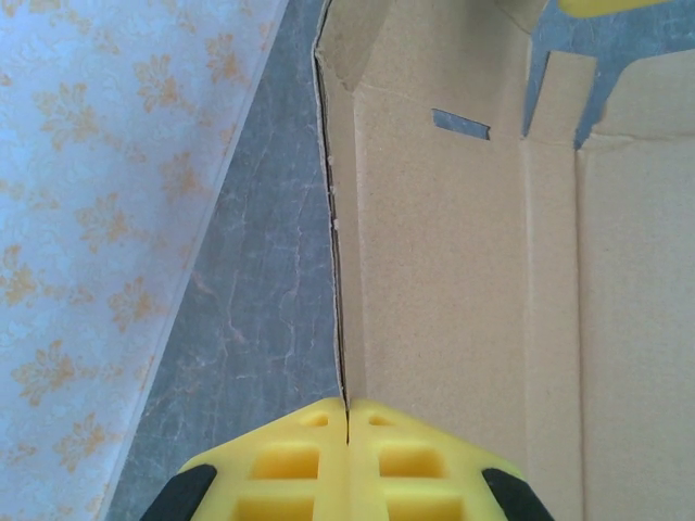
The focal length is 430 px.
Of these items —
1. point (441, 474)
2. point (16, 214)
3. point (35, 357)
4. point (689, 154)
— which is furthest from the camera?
point (35, 357)

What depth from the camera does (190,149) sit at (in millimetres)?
464

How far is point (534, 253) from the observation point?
0.828ft

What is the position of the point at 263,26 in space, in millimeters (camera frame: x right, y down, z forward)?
(-96, -286, 516)

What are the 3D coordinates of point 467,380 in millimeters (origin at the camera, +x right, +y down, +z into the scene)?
(59, 56, 201)

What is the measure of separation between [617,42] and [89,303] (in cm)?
52.0

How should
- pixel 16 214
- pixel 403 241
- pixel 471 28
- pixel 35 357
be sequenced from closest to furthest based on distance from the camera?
pixel 403 241 → pixel 471 28 → pixel 16 214 → pixel 35 357

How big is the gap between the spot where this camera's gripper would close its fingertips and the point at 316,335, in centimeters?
30.6

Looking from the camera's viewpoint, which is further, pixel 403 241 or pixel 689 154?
pixel 689 154

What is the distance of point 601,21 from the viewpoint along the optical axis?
1.194 ft

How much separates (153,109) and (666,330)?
0.45 m

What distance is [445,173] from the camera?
7.55 inches

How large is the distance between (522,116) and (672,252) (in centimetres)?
12.1

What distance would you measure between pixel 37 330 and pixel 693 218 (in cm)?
48.5

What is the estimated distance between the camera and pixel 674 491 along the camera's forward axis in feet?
0.82

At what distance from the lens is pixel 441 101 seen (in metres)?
0.19

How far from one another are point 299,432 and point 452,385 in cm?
13.3

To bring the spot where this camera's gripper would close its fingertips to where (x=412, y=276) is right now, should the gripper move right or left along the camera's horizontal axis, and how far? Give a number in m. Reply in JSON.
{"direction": "right", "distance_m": 0.027}

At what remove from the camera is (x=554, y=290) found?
263 millimetres

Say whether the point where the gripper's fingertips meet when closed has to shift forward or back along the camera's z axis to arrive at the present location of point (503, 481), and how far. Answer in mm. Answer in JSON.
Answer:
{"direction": "back", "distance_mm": 34}

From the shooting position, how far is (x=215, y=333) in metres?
0.44

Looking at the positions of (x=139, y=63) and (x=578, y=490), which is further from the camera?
(x=139, y=63)

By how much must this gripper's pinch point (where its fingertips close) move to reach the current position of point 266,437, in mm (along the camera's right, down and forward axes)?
(-14, -5, -21)

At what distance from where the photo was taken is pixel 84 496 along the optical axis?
0.44 meters

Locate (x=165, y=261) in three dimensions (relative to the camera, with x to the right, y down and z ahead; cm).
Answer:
(-19.4, -0.1, 46.7)

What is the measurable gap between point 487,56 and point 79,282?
37.6 cm

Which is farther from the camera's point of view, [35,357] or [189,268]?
[189,268]
